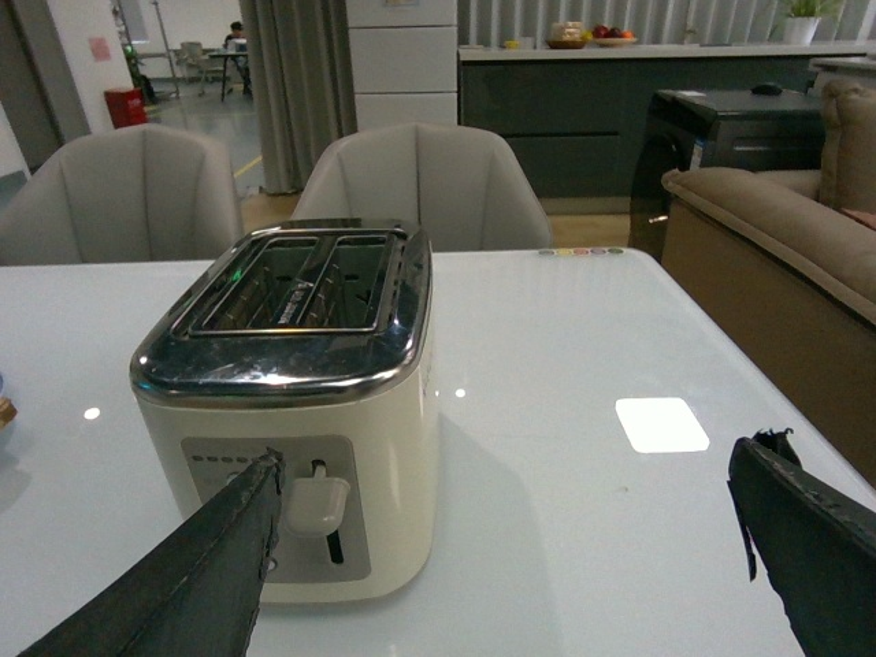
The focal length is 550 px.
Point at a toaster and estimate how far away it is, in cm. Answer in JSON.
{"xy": [294, 412], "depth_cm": 25.2}
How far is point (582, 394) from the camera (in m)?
0.548
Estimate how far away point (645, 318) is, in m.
0.681
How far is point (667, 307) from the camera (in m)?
0.705
